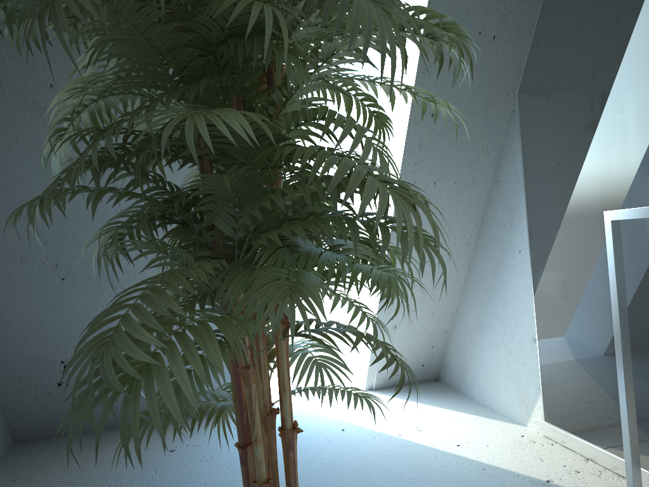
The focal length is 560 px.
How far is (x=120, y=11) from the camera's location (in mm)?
858

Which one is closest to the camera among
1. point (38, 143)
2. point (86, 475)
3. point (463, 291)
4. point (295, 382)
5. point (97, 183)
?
point (97, 183)

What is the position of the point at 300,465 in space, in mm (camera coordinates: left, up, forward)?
(93, -847, 2144)

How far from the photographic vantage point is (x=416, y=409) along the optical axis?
271 cm

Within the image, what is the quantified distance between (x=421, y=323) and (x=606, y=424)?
113cm

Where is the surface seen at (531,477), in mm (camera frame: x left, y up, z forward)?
(-691, -780, 1878)

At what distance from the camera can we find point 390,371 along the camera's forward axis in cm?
308

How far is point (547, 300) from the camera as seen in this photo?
215 centimetres

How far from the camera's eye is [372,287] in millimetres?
885

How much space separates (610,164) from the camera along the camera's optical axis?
176 centimetres

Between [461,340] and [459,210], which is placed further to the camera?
[461,340]

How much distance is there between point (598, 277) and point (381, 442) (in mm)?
1073

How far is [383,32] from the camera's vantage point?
0.70 meters

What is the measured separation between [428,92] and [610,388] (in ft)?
4.06

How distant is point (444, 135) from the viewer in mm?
2271

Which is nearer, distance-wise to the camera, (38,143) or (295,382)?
(38,143)

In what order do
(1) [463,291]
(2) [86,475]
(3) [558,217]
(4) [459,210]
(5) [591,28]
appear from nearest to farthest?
(5) [591,28] → (3) [558,217] → (2) [86,475] → (4) [459,210] → (1) [463,291]

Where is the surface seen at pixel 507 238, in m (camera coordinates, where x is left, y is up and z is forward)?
(-0.78, 0.02, 2.38)

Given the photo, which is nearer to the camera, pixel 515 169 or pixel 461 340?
pixel 515 169

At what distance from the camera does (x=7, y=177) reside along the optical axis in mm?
1959

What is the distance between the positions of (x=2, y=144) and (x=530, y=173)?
1.91 metres

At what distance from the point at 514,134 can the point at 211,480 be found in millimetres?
1780

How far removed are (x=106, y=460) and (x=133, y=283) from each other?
0.76 meters
